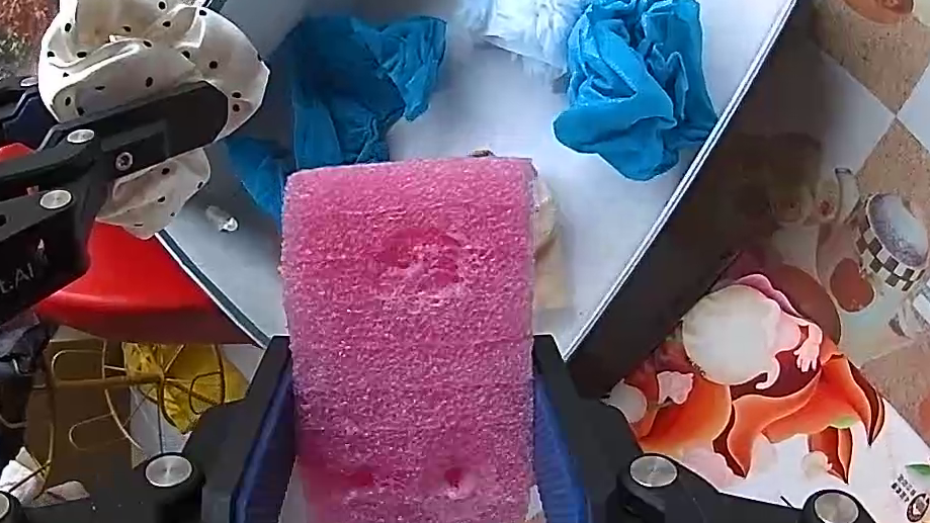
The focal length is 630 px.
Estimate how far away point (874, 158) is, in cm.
23.9
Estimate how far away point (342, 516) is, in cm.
10.4
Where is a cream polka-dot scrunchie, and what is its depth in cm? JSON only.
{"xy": [121, 40], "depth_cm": 15.3}
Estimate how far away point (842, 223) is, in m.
0.244
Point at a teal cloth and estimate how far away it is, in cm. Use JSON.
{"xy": [639, 96], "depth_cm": 21.5}
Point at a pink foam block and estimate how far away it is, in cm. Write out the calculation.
Pixel: (408, 265)
Edge pixels: (291, 346), (530, 347)
Size in pixels = √((530 - 291)² + (347 - 346)²) = 239 px
Physical size ≈ 4.1 cm
Distance = focal length × physical size / size in pixels = 630 × 4.1 / 239 = 10.8 cm
